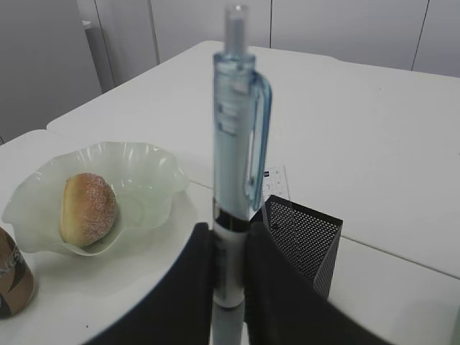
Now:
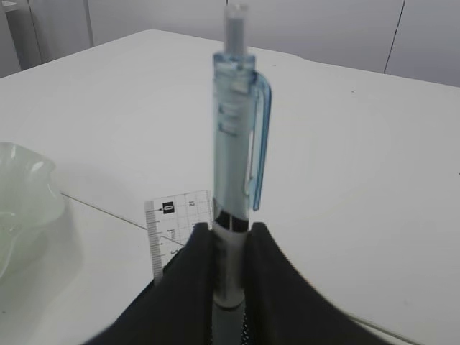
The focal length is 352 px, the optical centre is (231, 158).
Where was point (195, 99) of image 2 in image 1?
hidden
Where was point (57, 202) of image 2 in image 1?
[182, 179]
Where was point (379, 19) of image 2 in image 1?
[406, 24]
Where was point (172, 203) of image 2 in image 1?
[267, 172]
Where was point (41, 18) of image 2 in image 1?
[112, 34]
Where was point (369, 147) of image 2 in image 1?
[390, 137]
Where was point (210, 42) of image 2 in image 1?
[258, 49]
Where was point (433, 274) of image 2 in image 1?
[427, 221]
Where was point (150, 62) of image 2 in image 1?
[213, 74]
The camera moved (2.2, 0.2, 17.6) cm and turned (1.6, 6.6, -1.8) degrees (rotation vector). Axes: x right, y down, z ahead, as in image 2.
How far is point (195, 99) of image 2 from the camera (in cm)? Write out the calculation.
Match in image 1: hidden, so can't triangulate
Depth ≈ 59.1 cm
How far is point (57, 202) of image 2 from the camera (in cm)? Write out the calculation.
Match in image 1: (182, 179)
Lens distortion: small
Corrected for the turn = (182, 179) rotated by (-1.6, -6.6, 1.8) degrees = (139, 187)
Parallax in x = 139 − 57 = 82 px
Pixels from centre = 139 − 231 = -92 px
Depth = (focal length × move right − pixels from centre × move ahead) / parallax = (352 × 2.2 − (-92) × 17.6) / 82 = (774.4 − (-1619.2)) / 82 = 2393.6 / 82 = 29.2 cm
